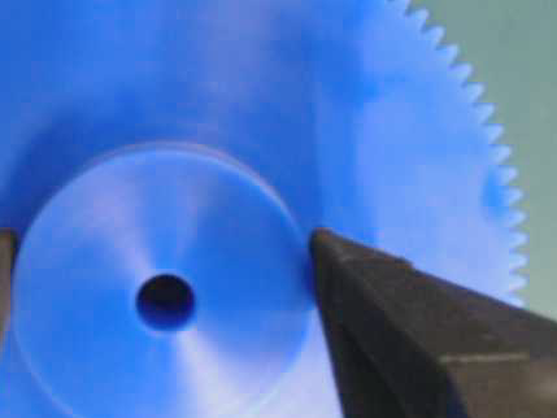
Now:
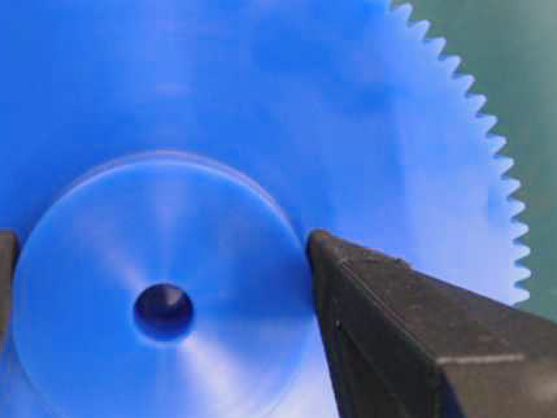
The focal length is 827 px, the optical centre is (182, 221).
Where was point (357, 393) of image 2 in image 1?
on the gripper
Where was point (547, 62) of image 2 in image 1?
out of view
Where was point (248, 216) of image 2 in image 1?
moved
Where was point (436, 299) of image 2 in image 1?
on the gripper
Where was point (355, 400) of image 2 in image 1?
on the gripper
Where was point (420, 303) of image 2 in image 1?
on the gripper
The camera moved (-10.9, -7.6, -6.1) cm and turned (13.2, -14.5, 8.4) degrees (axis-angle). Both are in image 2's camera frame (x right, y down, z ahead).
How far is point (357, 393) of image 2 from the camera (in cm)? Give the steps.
Match in image 1: it moves with the camera, so can't triangulate
Estimated depth ≈ 13.3 cm
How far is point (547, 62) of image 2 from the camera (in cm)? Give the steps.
Match in image 1: out of view, so can't triangulate
Estimated depth ≈ 24.3 cm
